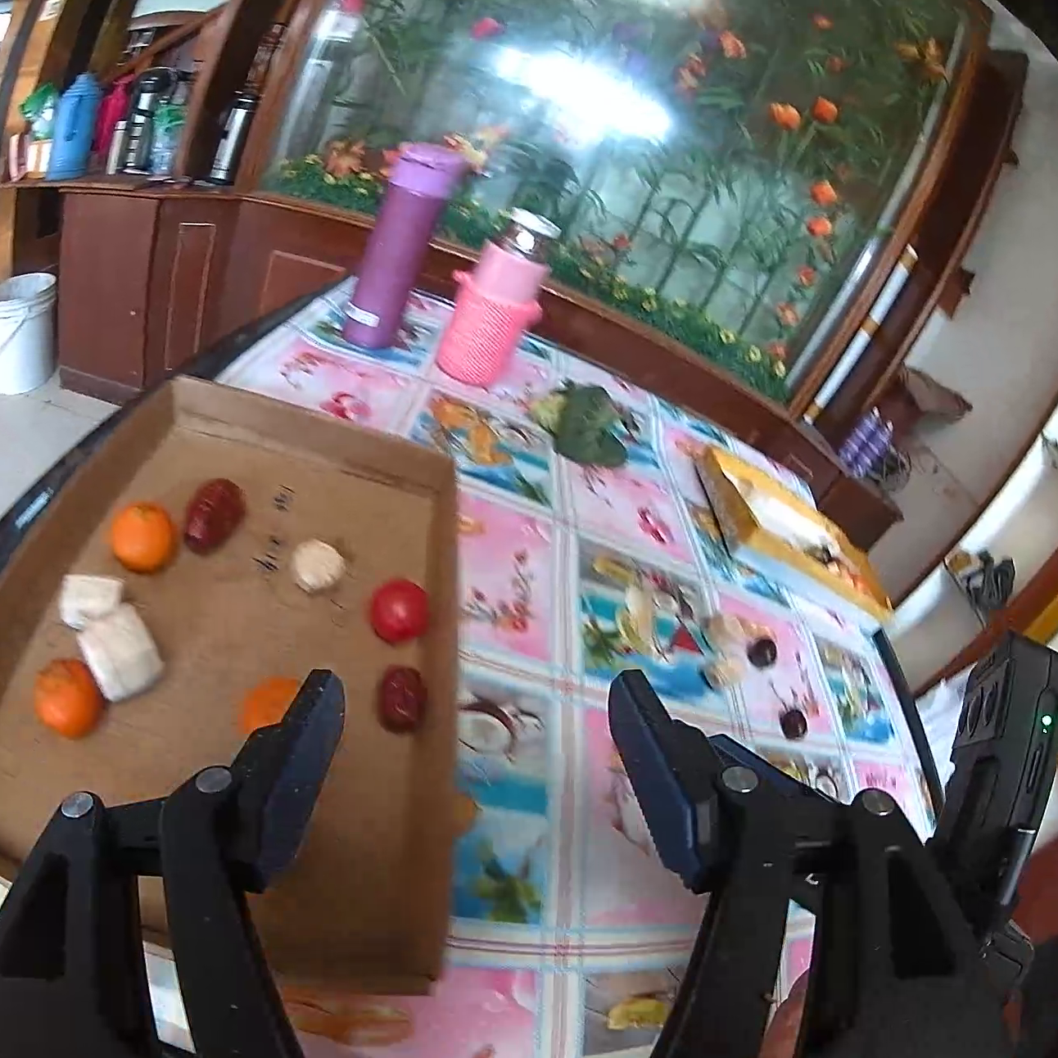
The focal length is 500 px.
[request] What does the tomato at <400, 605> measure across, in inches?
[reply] My estimate is 1.1in.
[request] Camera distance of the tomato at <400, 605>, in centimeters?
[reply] It's about 24.3cm away.
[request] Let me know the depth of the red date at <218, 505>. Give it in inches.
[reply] 9.4in, roughly.
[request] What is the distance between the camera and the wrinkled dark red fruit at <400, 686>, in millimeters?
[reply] The wrinkled dark red fruit at <400, 686> sits about 217mm away.
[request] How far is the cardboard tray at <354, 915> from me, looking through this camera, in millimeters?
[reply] The cardboard tray at <354, 915> sits about 152mm away.
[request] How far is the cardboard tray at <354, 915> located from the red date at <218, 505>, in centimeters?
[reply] Roughly 20.5cm in a straight line.
